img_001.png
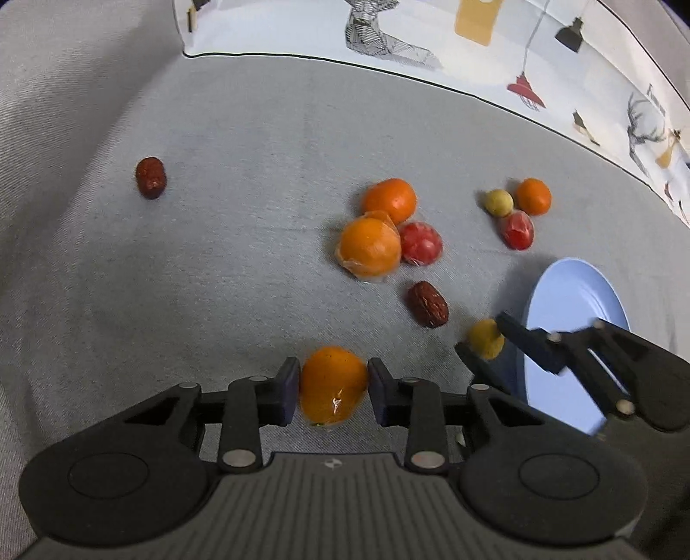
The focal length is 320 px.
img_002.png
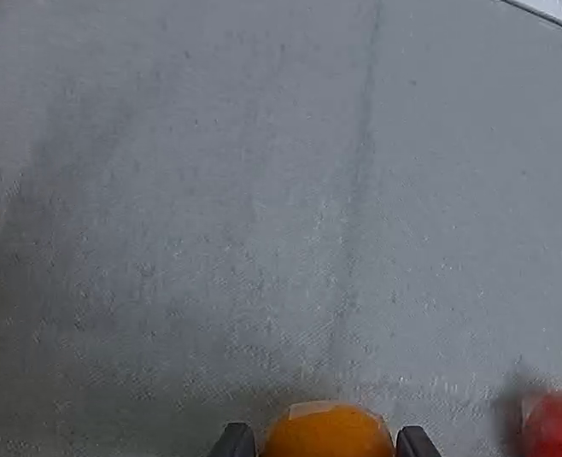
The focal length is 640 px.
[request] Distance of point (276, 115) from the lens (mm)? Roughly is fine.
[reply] Roughly 237 millimeters from the viewpoint.
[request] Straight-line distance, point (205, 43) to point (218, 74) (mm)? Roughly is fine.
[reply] Straight line: 17 millimeters.
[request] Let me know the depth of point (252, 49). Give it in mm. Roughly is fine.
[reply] About 248 millimeters from the camera.
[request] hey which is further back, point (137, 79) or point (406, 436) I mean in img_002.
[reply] I think point (137, 79).
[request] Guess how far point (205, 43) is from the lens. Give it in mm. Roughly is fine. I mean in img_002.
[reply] I'd estimate 245 millimeters.
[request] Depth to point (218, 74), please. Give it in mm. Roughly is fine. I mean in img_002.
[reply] It's roughly 239 millimeters from the lens.
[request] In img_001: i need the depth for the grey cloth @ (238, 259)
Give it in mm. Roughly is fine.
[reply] It's 199 millimeters away.
